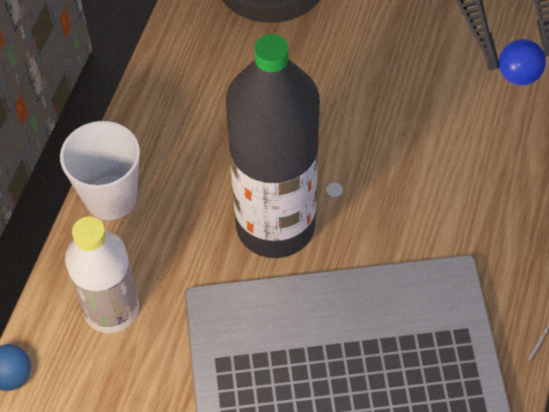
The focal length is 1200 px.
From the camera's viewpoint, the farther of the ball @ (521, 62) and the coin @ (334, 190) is the coin.
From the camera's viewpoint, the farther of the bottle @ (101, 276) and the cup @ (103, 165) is the cup.
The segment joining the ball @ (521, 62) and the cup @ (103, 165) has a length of 0.49 meters.
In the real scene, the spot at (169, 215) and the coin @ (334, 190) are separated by 0.19 meters, point to point.
